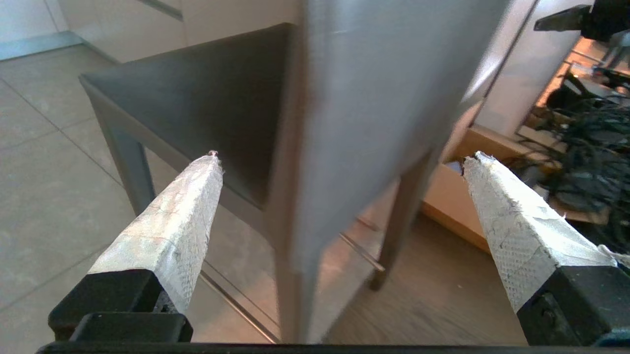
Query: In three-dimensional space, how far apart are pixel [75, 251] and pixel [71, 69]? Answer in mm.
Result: 1074 mm
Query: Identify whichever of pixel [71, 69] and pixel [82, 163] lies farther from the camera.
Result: Pixel [71, 69]
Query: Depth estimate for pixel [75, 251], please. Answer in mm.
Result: 865 mm
